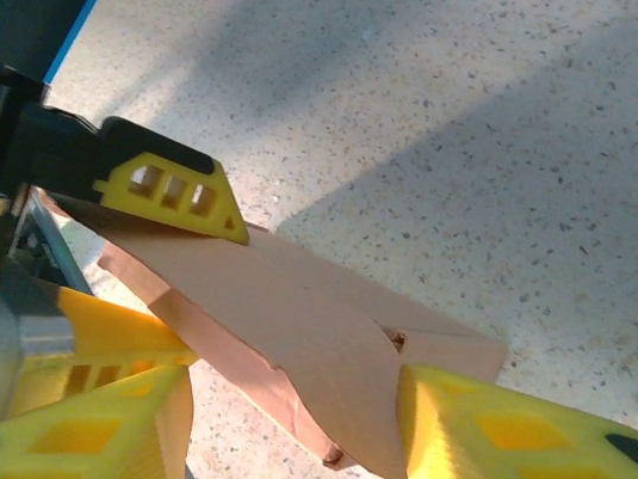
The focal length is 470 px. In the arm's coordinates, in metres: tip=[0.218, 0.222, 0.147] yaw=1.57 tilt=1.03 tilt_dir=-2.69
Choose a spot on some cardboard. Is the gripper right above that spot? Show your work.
Cardboard: at (286, 323)
Where the gripper would land: (315, 390)
Gap right in the image ≈ -0.012 m
Gap up in the image ≈ 0.017 m
Image right, in the arm's axes = (cos(yaw), sin(yaw)) = (cos(1.57), sin(1.57)) = (0.001, 1.000)
Image up, in the arm's axes = (-sin(yaw), cos(yaw)) = (-1.000, 0.001)
Move = gap right × image right + gap up × image up = -0.012 × (0.001, 1.000) + 0.017 × (-1.000, 0.001) = (-0.017, -0.012) m
Goal = tip + move = (0.218, 0.222) + (-0.017, -0.012) = (0.201, 0.210) m
Length of the move = √((-0.017)² + (-0.012)²) = 0.021 m
Lined up (within 0.02 m)? 0.021 ≥ 0.02, so no
